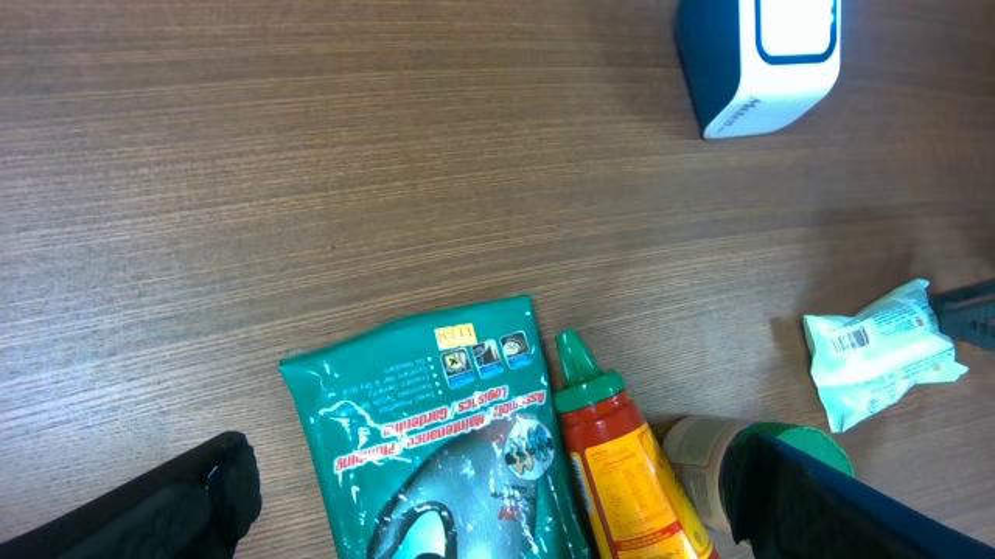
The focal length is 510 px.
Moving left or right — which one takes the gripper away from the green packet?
right
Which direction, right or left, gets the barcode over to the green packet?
left
